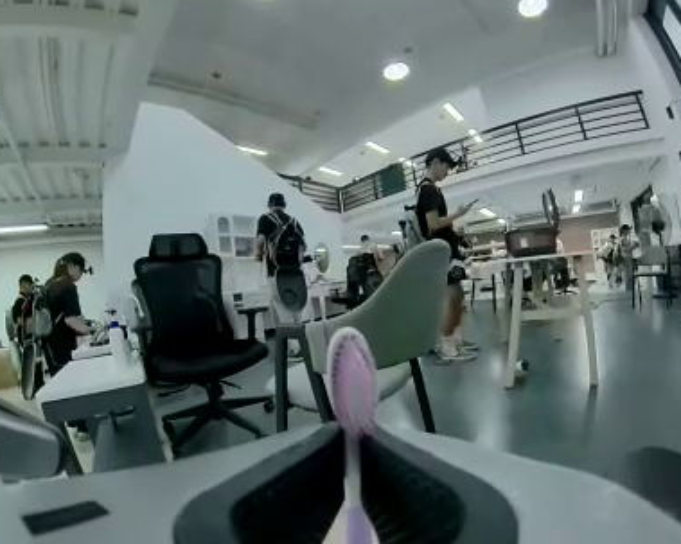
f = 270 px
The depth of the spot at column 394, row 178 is 6674 millimeters.
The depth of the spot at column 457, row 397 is 1357 millimeters.
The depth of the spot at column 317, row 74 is 5626 millimeters.
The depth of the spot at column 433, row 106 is 6080 millimeters.
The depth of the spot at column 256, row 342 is 1328 millimeters.
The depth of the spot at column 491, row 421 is 1056 millimeters.
